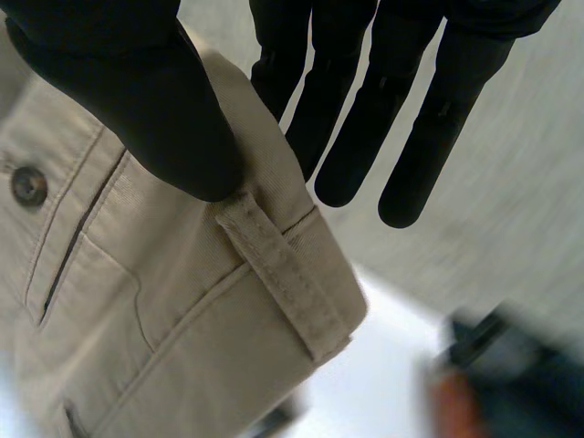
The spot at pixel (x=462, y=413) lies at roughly 358 millimeters from the camera.
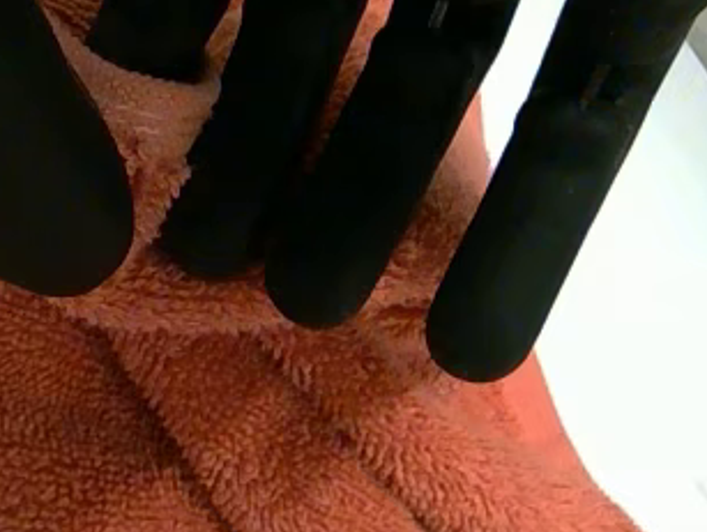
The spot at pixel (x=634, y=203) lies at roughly 420 millimeters from the camera.
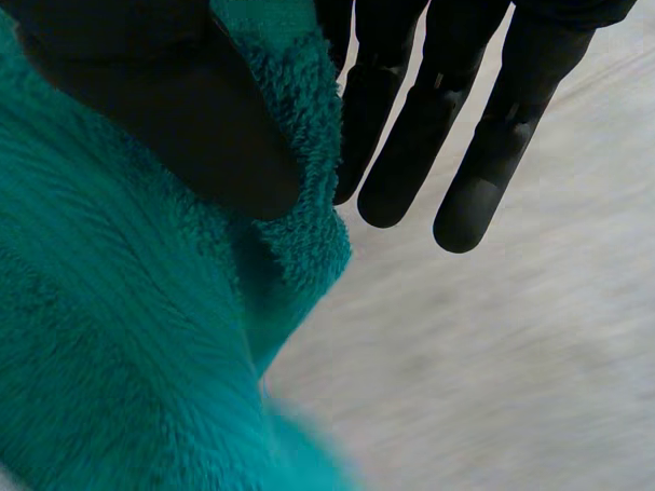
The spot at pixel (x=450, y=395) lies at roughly 501 millimeters from the camera.
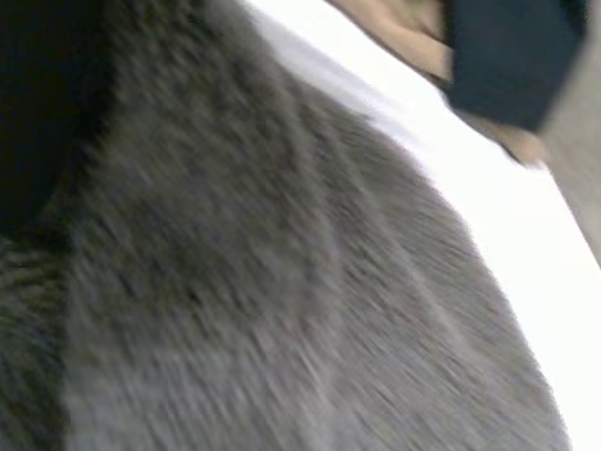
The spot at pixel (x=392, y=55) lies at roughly 452 millimeters from the camera.
